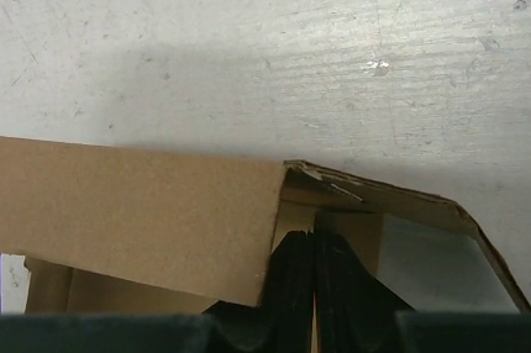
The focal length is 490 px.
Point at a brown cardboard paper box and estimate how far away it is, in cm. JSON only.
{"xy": [120, 230], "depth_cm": 8.8}
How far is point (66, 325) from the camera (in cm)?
3.2
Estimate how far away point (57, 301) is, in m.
0.198
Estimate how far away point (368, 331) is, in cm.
7.2
